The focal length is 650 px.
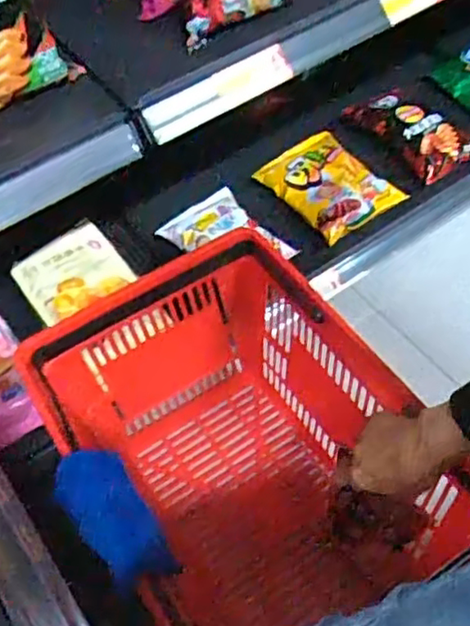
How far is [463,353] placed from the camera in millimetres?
1032

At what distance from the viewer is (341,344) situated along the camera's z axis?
69.4cm

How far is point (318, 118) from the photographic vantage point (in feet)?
3.555

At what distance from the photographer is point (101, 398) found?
835mm

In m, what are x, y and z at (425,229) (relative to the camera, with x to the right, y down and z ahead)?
(0.294, -0.128, 0.998)

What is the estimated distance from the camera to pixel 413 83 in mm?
1093

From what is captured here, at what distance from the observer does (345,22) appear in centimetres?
79.0

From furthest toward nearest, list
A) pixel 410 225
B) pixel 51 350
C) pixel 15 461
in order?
1. pixel 410 225
2. pixel 15 461
3. pixel 51 350

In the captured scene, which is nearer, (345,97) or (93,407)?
(93,407)

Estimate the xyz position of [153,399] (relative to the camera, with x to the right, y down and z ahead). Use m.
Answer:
(-0.110, 0.118, 0.876)

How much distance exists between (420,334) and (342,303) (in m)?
0.142

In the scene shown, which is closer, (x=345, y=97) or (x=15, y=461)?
(x=15, y=461)

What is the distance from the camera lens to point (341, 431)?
2.531ft

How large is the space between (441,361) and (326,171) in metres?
0.349

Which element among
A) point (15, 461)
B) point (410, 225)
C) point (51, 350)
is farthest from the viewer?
point (410, 225)

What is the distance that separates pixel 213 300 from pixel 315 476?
0.271 m

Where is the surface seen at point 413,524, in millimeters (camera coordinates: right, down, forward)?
(189, 224, 658)

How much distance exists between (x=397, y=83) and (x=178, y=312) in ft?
1.985

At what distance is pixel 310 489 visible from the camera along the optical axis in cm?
83.9

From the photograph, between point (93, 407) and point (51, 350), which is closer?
point (51, 350)

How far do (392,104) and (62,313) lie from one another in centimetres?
62.4

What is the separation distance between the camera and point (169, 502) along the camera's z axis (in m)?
0.849

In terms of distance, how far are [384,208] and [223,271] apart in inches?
12.18
